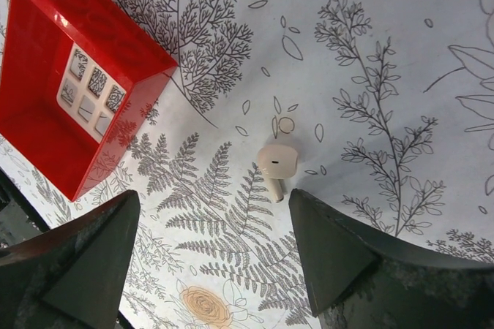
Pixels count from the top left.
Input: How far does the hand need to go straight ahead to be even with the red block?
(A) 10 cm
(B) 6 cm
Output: B
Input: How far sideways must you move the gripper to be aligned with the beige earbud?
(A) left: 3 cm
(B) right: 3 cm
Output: B
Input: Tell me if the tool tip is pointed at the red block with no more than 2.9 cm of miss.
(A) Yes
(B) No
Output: B
